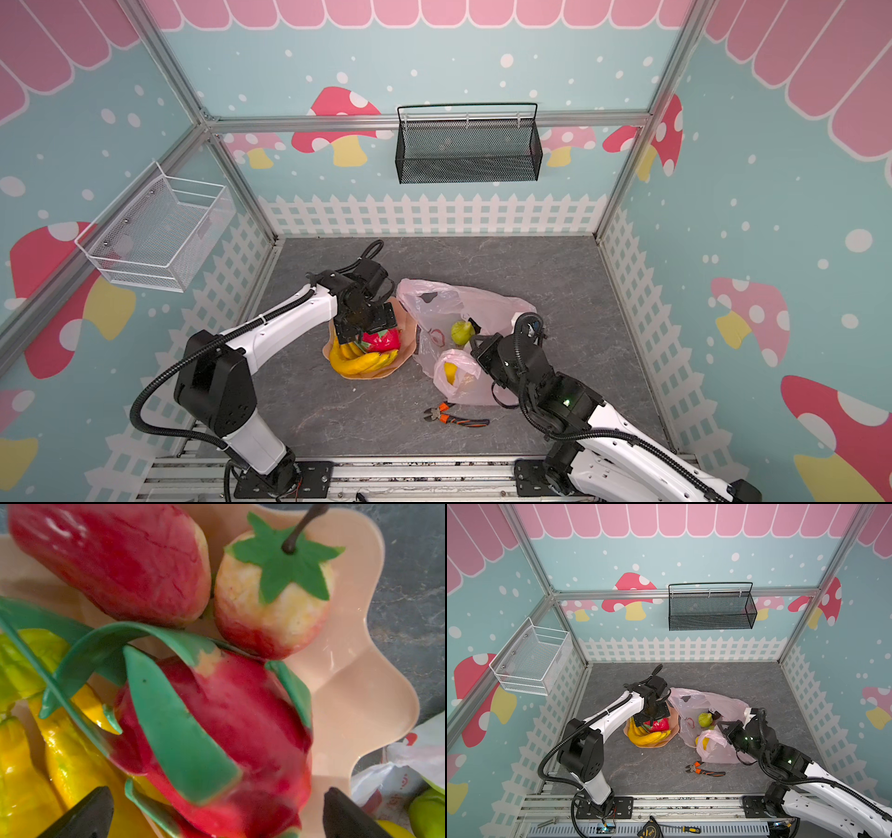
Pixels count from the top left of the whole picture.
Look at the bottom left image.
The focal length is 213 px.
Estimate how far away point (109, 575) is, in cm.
7.6
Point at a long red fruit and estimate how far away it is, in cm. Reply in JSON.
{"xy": [109, 554], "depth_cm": 7.2}
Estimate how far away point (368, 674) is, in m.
0.14
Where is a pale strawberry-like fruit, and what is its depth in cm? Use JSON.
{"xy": [272, 620], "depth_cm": 9.2}
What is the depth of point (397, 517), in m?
0.16
